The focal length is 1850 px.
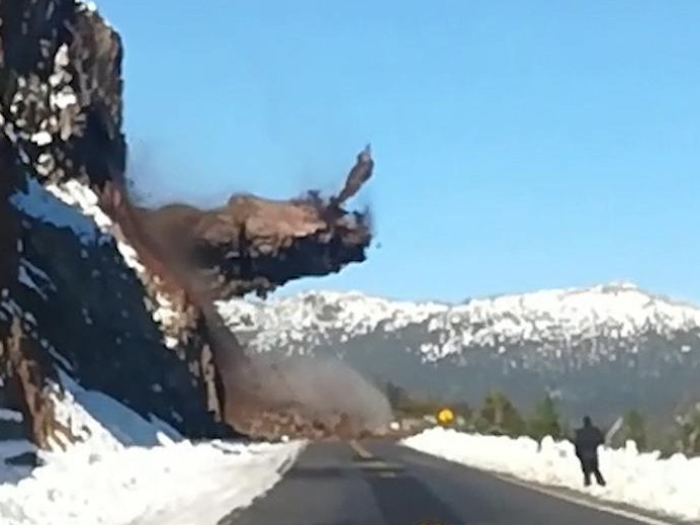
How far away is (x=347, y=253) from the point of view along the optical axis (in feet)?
234

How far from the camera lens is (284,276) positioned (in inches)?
2937

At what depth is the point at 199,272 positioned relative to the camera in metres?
74.4

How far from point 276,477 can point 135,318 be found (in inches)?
851

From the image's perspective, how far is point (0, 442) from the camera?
31.5 m

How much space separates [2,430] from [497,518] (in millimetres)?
10367

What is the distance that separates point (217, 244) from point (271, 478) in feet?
118

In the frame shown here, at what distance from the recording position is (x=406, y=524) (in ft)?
77.9

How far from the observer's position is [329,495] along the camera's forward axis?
3138 centimetres

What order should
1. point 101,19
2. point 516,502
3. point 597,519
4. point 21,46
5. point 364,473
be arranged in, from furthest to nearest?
point 101,19
point 21,46
point 364,473
point 516,502
point 597,519

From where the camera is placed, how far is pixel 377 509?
27216 mm

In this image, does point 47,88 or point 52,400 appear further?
point 47,88

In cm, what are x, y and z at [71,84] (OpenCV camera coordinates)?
(-843, -538, 5592)

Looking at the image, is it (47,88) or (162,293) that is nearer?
(47,88)

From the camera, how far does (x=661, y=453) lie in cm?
4063

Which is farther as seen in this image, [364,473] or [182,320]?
[182,320]

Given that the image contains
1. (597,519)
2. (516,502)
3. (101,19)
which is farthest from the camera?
(101,19)

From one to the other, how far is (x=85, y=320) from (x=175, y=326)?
9785 mm

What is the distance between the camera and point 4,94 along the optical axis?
5033cm

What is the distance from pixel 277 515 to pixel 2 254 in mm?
17476

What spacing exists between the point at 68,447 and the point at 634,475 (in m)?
13.7

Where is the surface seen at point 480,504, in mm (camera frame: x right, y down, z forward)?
(2108, 3890, 29702)

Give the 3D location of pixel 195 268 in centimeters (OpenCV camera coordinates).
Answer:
(-621, 24, 7443)
